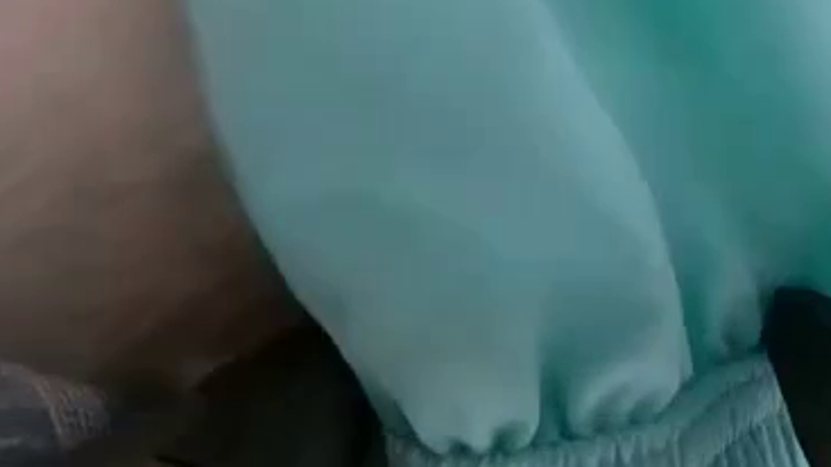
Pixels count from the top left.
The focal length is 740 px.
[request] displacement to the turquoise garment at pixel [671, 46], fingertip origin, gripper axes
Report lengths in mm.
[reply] Right by 10 millimeters, up by 42 millimeters and back by 5 millimeters
